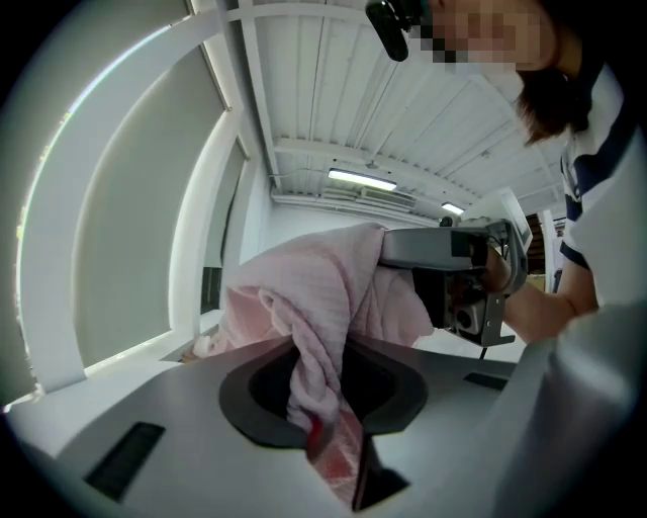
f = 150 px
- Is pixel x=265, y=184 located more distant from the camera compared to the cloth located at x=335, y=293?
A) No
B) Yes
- B
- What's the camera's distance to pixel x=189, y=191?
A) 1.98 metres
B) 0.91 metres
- B
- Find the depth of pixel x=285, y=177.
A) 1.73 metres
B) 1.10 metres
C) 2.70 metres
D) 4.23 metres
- C
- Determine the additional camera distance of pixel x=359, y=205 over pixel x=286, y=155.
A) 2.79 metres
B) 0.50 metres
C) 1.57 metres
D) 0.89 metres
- D
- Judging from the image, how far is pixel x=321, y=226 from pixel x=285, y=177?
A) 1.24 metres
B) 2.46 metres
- A
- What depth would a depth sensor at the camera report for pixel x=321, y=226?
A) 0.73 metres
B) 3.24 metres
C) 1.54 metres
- B
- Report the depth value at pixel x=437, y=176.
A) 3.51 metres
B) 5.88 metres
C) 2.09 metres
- C
